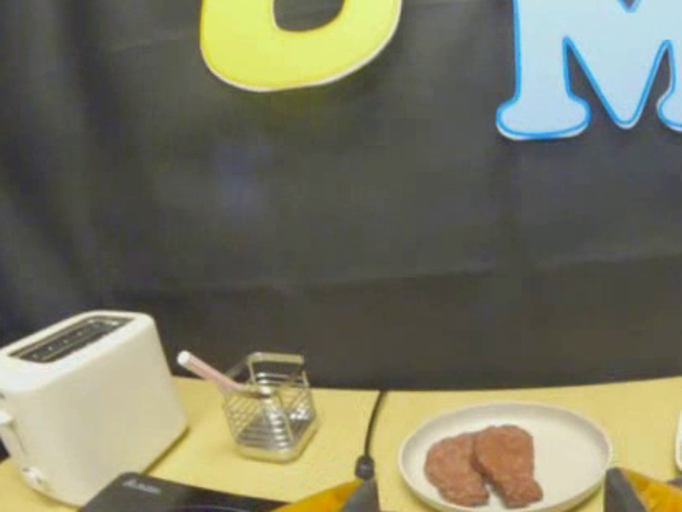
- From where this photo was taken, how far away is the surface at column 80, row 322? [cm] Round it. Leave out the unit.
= 59
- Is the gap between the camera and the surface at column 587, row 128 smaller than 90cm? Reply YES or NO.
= YES
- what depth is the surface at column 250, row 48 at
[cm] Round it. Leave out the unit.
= 69
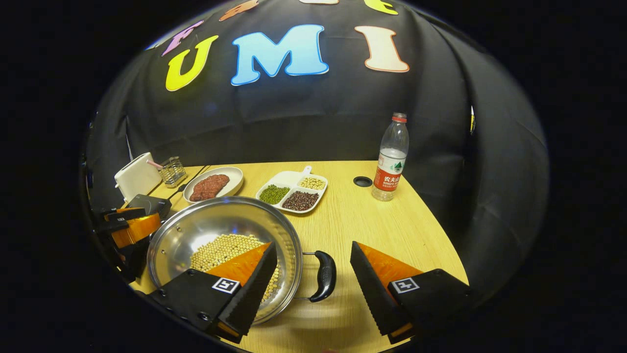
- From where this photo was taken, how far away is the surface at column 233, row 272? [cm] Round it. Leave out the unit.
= 8
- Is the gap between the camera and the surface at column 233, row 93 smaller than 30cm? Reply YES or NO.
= NO
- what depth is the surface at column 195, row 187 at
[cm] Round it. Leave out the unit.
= 41
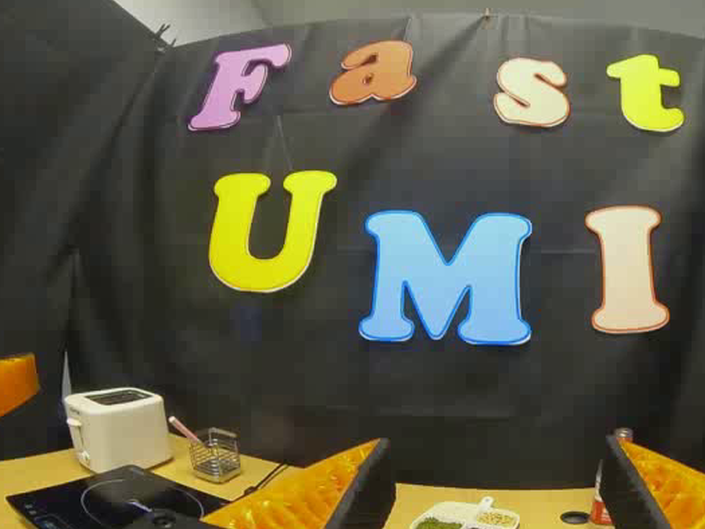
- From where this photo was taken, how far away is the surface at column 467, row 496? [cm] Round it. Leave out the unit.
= 71
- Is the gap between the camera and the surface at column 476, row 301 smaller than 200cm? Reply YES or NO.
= YES
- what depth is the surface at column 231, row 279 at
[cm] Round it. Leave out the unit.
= 101
